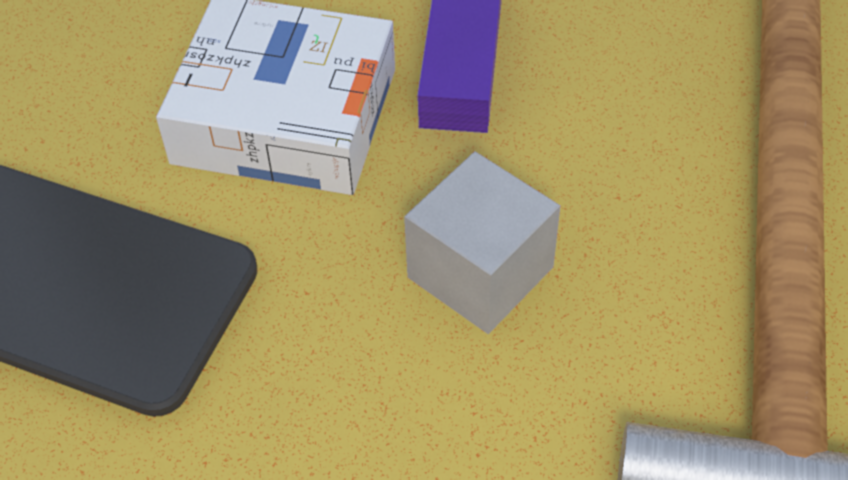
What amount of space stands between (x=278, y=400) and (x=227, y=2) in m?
0.179

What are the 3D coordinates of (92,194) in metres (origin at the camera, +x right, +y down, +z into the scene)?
(-0.134, -0.018, 0.509)

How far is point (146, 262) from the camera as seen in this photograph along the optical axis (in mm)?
478

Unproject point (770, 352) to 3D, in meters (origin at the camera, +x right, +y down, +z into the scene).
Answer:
(0.120, 0.039, 0.433)

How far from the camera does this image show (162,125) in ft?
1.628

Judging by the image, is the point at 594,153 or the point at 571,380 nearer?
the point at 571,380

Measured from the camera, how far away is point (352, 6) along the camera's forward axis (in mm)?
570

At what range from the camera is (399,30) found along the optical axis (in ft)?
1.839

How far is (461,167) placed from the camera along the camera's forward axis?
0.462m

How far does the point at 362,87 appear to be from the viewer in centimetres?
49.9

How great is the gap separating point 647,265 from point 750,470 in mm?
104

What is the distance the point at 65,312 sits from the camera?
0.465 metres

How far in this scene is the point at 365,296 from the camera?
47.7cm

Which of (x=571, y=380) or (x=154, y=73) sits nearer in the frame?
(x=571, y=380)

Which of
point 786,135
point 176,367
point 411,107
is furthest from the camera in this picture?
point 411,107

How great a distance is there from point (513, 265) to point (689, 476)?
9.6 centimetres

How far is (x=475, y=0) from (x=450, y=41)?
2.7cm

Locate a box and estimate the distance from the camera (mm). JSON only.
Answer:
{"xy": [279, 94], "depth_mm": 498}
